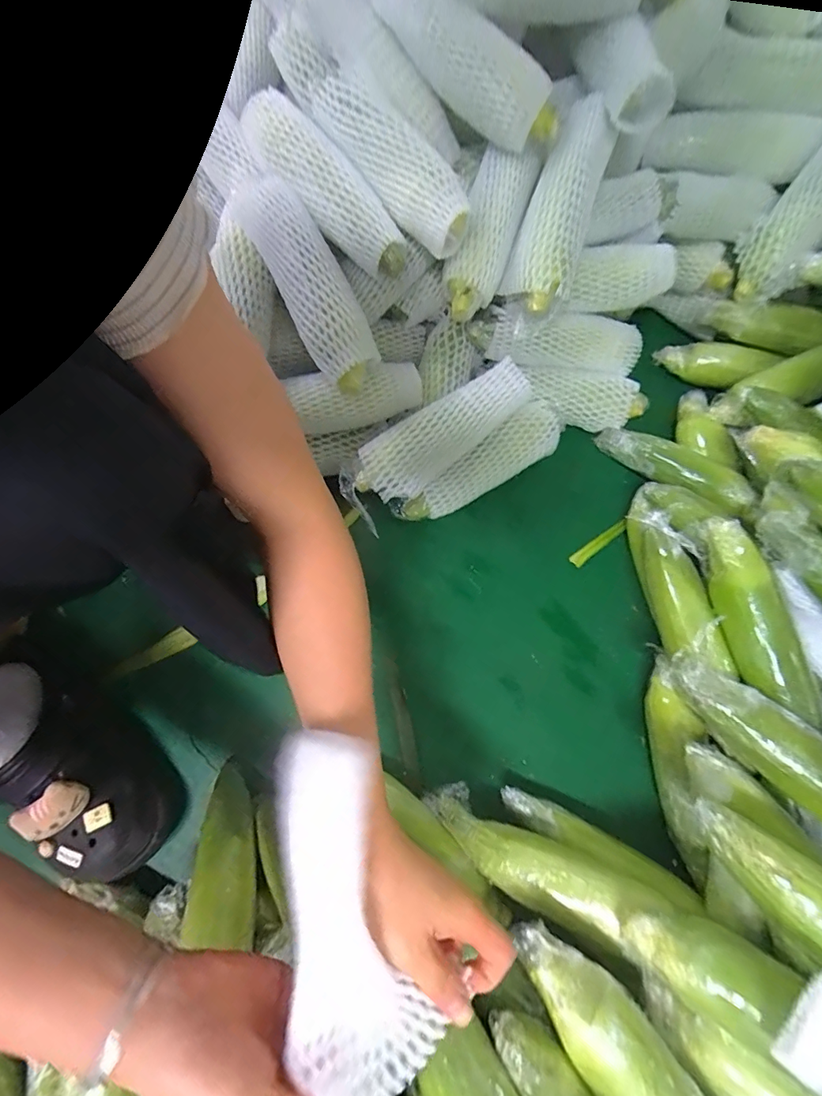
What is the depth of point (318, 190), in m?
0.465
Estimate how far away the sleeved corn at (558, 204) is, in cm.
51.0
